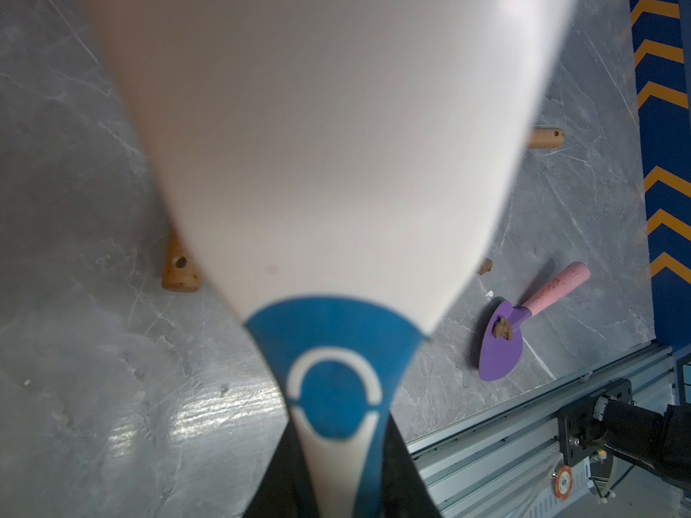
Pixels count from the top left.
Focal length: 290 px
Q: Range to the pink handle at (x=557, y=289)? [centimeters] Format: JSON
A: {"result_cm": 36.6}
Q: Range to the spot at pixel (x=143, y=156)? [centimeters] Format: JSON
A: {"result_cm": 19.1}
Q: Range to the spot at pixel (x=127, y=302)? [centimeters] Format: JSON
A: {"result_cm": 18.5}
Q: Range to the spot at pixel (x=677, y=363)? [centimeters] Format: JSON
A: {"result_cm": 58.8}
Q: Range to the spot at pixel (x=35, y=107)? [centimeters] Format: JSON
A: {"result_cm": 16.7}
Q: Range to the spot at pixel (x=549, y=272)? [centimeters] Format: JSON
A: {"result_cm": 40.5}
